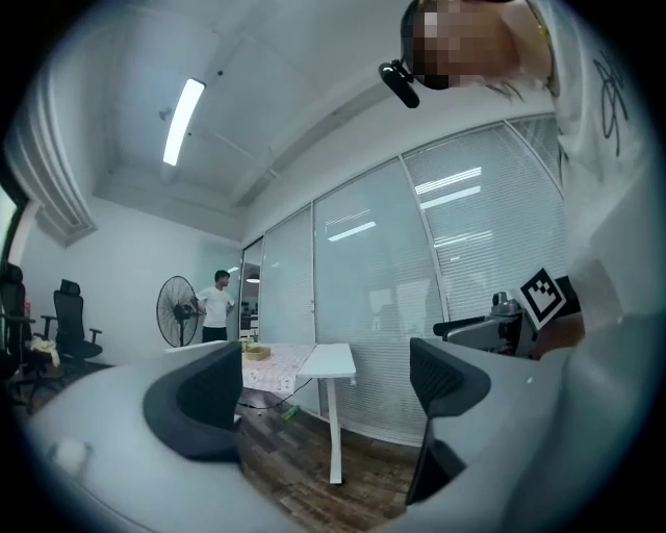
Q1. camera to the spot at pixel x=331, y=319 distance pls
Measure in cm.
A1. 136.5 cm

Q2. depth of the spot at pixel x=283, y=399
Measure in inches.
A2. 60.3 in

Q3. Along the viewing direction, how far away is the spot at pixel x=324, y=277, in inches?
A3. 59.8 in

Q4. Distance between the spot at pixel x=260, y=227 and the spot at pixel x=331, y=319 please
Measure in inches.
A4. 85.7 in

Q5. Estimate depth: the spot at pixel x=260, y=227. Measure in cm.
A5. 266.0 cm

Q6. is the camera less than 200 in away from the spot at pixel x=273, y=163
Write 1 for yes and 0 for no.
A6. 1

